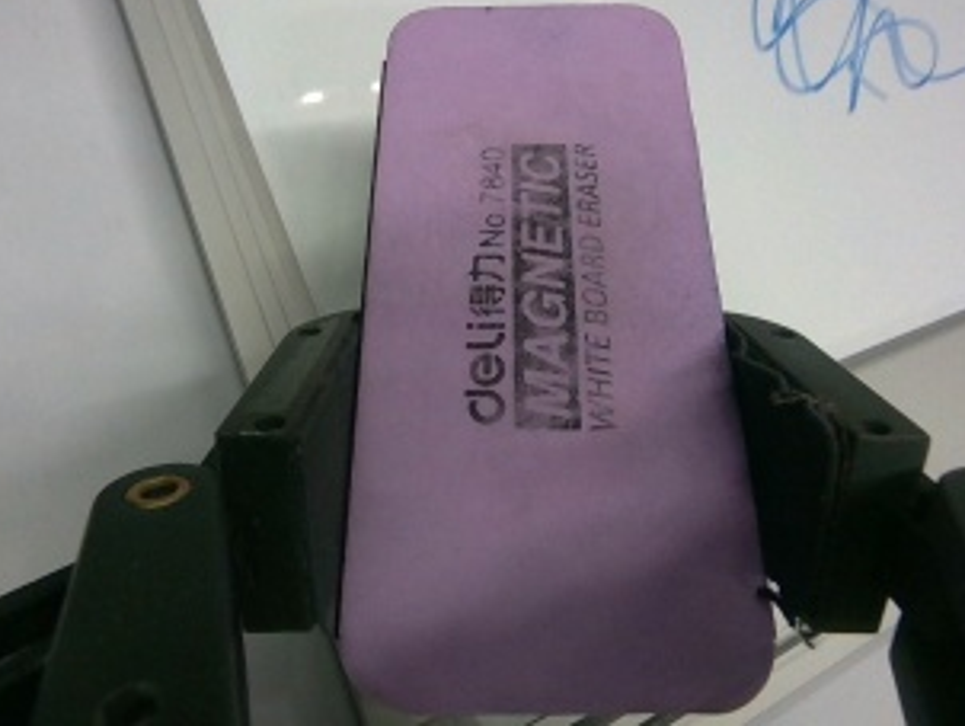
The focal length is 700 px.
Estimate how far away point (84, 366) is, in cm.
13.2
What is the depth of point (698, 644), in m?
0.079
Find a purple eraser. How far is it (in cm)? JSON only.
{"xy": [554, 574], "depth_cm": 8.1}
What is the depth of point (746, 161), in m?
0.199
